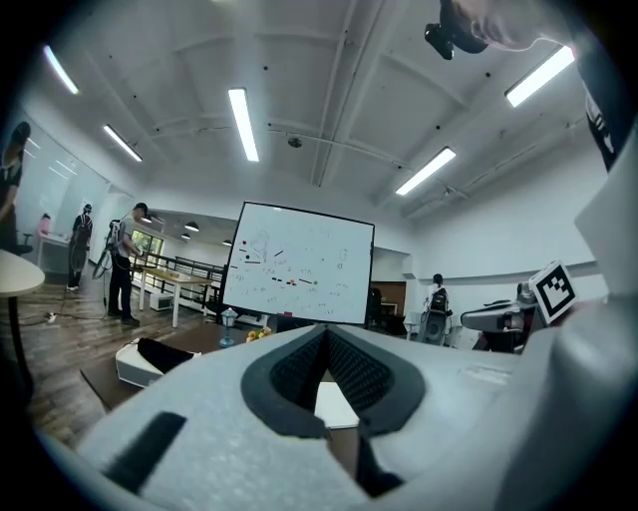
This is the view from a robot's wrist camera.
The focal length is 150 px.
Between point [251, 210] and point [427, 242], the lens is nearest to point [251, 210].
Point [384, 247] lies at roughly 3.50 m from the camera.
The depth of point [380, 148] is 2.24 m.
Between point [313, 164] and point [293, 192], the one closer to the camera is point [313, 164].
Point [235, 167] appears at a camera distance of 3.10 m.
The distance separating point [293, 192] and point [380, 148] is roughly 2.04 m.
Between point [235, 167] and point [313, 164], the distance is 1.99 m.
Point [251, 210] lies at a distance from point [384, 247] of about 3.12 m.
